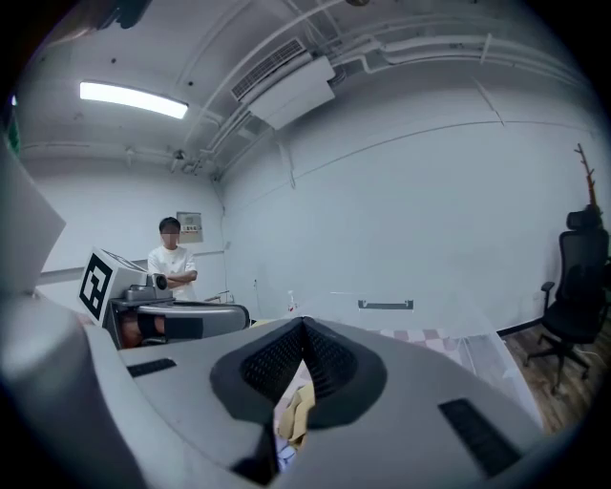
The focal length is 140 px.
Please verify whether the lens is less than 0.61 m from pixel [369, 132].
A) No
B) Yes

A

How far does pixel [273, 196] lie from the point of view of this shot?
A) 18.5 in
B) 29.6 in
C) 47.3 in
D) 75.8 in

D

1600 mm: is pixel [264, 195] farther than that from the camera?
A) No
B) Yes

B

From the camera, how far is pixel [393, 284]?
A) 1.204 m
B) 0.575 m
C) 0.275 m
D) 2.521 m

A

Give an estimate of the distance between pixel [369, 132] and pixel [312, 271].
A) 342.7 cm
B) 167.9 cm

B

